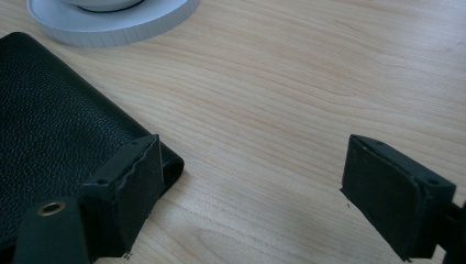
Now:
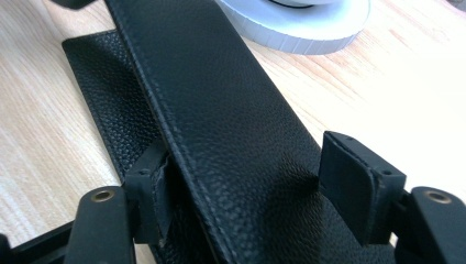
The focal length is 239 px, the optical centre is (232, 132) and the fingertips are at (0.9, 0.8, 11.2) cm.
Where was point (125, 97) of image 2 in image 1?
out of view
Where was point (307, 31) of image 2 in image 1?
[131, 21]
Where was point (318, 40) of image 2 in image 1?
[140, 24]
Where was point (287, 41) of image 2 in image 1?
[116, 35]
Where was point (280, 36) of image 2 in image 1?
[109, 34]
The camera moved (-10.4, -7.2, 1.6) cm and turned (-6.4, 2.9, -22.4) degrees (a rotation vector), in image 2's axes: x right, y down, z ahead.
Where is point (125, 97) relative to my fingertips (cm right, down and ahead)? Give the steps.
In image 1: out of view, so can't triangulate
Depth by eye ≈ 10.9 cm
Right of the camera = (x - centre x) × depth / focal length = (125 - 232) × 10.9 / 239 = -4.9 cm
Down from the camera = (y - centre y) × depth / focal length = (97 - 132) × 10.9 / 239 = -1.6 cm
Offset = (right, down, depth) - fingertips = (-4.9, -1.6, 10.9) - (0.9, 0.8, 11.2) = (-5.8, -2.4, -0.3) cm
Would closing now pinch that exact spot? no
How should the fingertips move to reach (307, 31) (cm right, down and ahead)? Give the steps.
In image 1: (131, 21)
Lens distortion: small
Without the rotation = (131, 21) rotated by (6.4, -2.9, 22.4) degrees = (169, -52)
Disparity in x = 169 - 307 = -138 px
Pixels from centre = 169 - 232 = -63 px
Depth = (focal length × move right - pixels from centre × move ahead) / disparity = (239 × (-10.4) - (-63) × 1.6) / (-138) = (-2485.6 - (-100.8)) / (-138) = -2384.8 / (-138) = 17.3 cm
Right of the camera = (x - centre x) × depth / focal length = (307 - 232) × 17.3 / 239 = 5.4 cm
Down from the camera = (y - centre y) × depth / focal length = (31 - 132) × 17.3 / 239 = -7.3 cm
Offset = (right, down, depth) - fingertips = (5.4, -7.3, 17.3) - (0.9, 0.8, 11.2) = (4.5, -8.1, 6.1) cm
Would closing now pinch that exact spot? no
